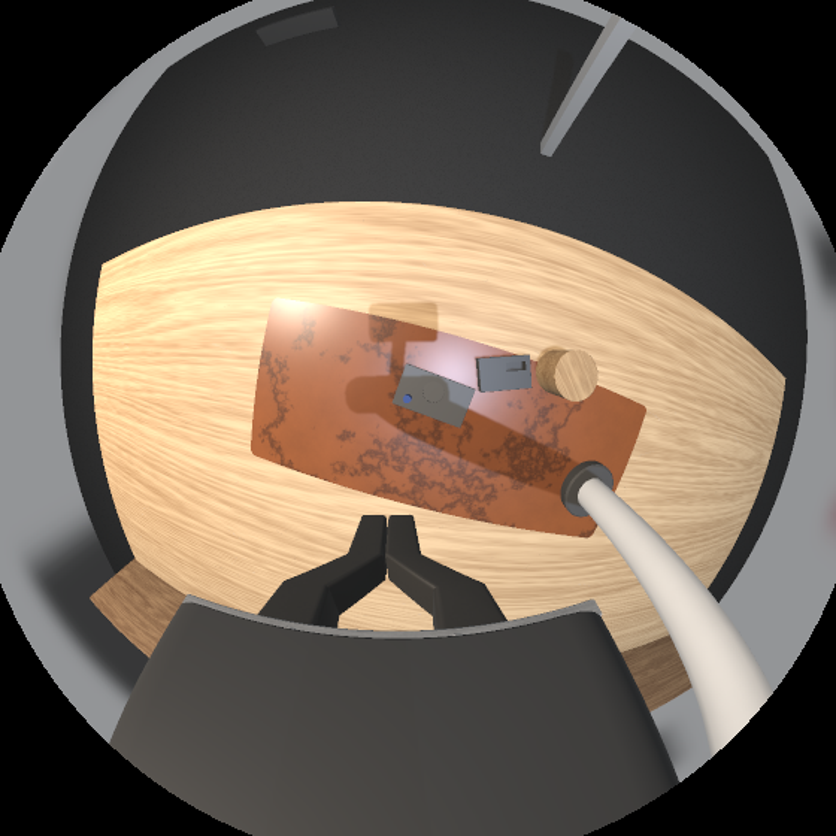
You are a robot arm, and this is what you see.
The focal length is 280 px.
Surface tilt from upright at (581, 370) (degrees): 90
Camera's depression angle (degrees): 77
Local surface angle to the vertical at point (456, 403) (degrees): 90
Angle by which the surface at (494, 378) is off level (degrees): 0
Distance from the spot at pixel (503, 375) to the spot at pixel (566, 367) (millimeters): 78
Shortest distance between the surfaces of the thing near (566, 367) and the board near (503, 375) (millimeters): 14
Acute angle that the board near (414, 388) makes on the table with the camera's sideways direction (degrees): 20
